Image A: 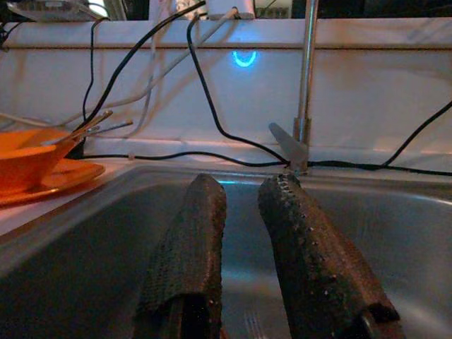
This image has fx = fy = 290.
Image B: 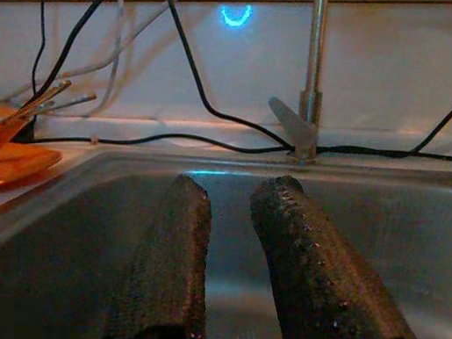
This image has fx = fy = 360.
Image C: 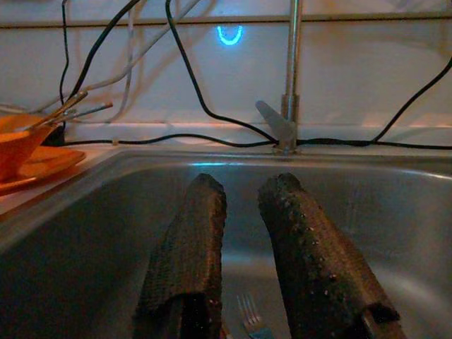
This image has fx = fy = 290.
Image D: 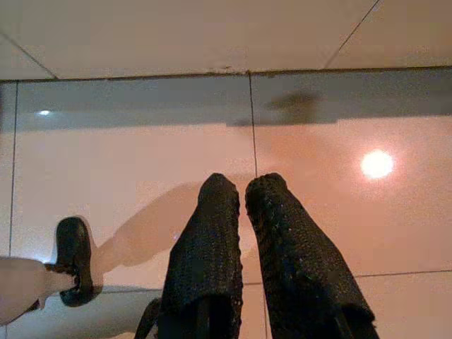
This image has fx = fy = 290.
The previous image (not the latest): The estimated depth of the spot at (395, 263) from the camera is 39.5 centimetres.
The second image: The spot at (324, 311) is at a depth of 6.2 centimetres.
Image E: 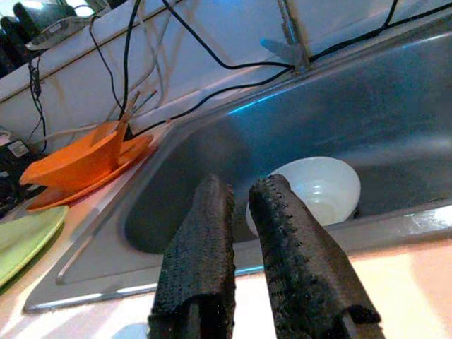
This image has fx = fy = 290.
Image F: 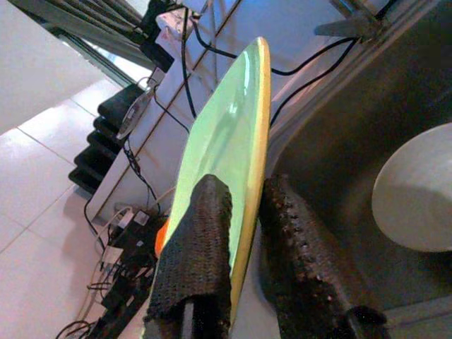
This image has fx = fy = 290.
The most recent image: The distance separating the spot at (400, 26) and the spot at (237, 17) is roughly 25.3 centimetres.
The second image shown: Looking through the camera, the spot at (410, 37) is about 44.8 centimetres away.
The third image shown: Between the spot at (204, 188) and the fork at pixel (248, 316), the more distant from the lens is the fork at pixel (248, 316).
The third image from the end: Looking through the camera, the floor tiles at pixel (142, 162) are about 66.1 centimetres away.
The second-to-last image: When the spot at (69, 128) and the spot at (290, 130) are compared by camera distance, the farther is the spot at (69, 128).
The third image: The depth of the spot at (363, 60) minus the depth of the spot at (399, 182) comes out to 6.2 centimetres.
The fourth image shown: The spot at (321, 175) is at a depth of 66.7 centimetres.
